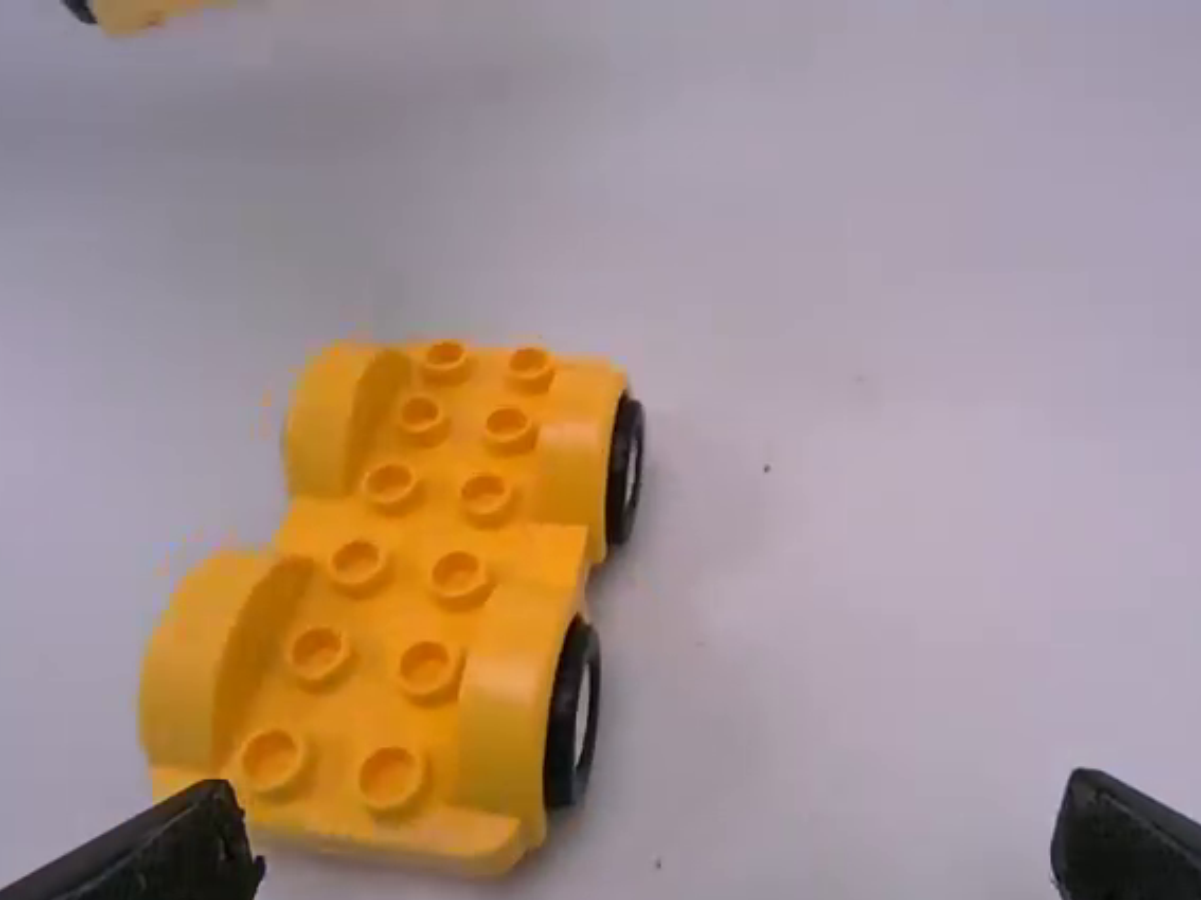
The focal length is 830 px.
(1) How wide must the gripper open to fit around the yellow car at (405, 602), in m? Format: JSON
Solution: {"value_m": 0.057}
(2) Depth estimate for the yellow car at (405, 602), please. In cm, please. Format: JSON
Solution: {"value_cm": 12.6}
